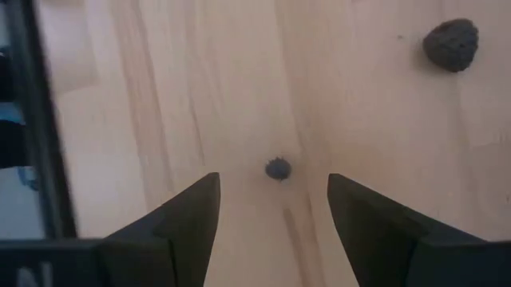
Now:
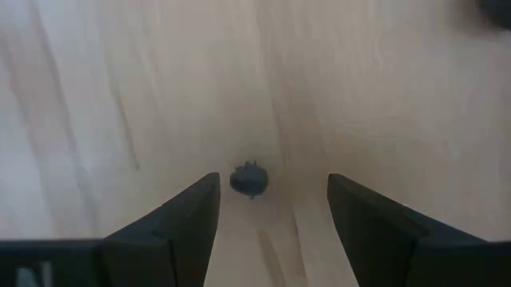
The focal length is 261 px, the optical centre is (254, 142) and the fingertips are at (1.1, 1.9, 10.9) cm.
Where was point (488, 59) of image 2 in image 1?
[436, 89]
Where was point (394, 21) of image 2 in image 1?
[372, 63]
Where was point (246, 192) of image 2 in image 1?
[275, 178]
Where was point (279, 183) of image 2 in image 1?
[298, 172]
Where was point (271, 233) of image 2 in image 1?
[293, 211]
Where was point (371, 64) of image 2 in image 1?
[358, 91]
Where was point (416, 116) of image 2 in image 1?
[391, 128]
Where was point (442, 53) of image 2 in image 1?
[405, 84]
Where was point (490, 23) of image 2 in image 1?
[434, 65]
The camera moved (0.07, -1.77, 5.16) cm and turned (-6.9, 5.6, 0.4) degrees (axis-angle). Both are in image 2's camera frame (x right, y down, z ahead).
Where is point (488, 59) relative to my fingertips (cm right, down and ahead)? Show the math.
In image 1: (436, 89)
Lens distortion: small
Corrected for the turn = (436, 89) rotated by (6.9, -5.6, -0.4) degrees = (405, 58)
Disparity in x = 405 - 488 = -83 px
Pixels from centre = 405 - 254 = 151 px
Depth = (focal length * move right - pixels from centre * move ahead) / disparity = (261 * 0.07 - 151 * 5.16) / (-83) = (18.27 - 779.16) / (-83) = -760.89 / (-83) = 9.2 cm
Right of the camera = (x - centre x) * depth / focal length = (488 - 254) * 9.2 / 261 = 8.2 cm
Down from the camera = (y - centre y) * depth / focal length = (59 - 142) * 9.2 / 261 = -2.9 cm
Offset = (right, down, depth) - fingertips = (8.2, -2.9, 9.2) - (1.1, 1.9, 10.9) = (7.1, -4.8, -1.7) cm
If I closed now, would that point be between the fingertips? no
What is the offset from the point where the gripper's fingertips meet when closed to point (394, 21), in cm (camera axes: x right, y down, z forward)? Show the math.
In image 1: (372, 63)
Lens distortion: small
Corrected for the turn = (372, 63) rotated by (6.9, -5.6, -0.4) degrees = (346, 30)
Disparity in x = 346 - 394 = -48 px
Pixels from centre = 346 - 254 = 92 px
Depth = (focal length * move right - pixels from centre * move ahead) / disparity = (261 * 0.07 - 92 * 5.16) / (-48) = (18.27 - 474.72) / (-48) = -456.45 / (-48) = 9.5 cm
Right of the camera = (x - centre x) * depth / focal length = (394 - 254) * 9.5 / 261 = 5.1 cm
Down from the camera = (y - centre y) * depth / focal length = (21 - 142) * 9.5 / 261 = -4.4 cm
Offset = (right, down, depth) - fingertips = (5.1, -4.4, 9.5) - (1.1, 1.9, 10.9) = (4.0, -6.3, -1.4) cm
If I closed now, would that point be between the fingertips? no
